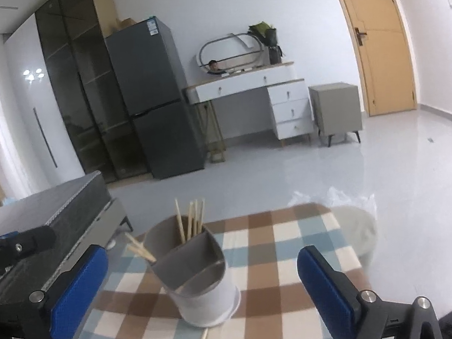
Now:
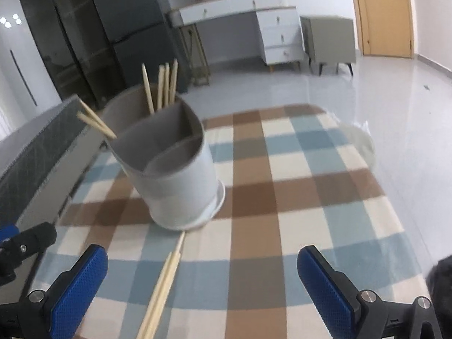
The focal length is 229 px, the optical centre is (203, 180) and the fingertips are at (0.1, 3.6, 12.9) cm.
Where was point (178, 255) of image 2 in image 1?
out of view
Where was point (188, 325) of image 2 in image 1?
out of view
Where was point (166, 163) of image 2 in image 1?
[196, 284]
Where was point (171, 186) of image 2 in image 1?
[200, 302]
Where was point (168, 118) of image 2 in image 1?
[196, 247]
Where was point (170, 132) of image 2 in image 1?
[198, 257]
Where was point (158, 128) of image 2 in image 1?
[188, 255]
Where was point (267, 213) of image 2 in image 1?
[273, 313]
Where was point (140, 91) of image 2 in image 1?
[173, 222]
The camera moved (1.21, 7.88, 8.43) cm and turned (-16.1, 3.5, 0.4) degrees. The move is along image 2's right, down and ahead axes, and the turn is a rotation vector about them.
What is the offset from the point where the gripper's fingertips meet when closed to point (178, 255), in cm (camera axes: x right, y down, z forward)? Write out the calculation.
In image 1: out of view, so can't triangulate
Depth ≈ 27.6 cm
Right of the camera ≈ -3.1 cm
Down from the camera ≈ 9.4 cm
Offset = (right, down, depth) - fingertips = (-3.1, 9.4, 27.6) - (0.1, 3.6, 12.9) = (-3.2, 5.8, 14.7) cm
Is that point where the fingertips would close? no
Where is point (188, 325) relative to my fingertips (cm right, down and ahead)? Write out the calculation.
In image 1: out of view, so can't triangulate
Depth ≈ 20.6 cm
Right of the camera ≈ -1.7 cm
Down from the camera ≈ 15.3 cm
Offset = (right, down, depth) - fingertips = (-1.7, 15.3, 20.6) - (0.1, 3.6, 12.9) = (-1.8, 11.7, 7.7) cm
Is that point where the fingertips would close? no
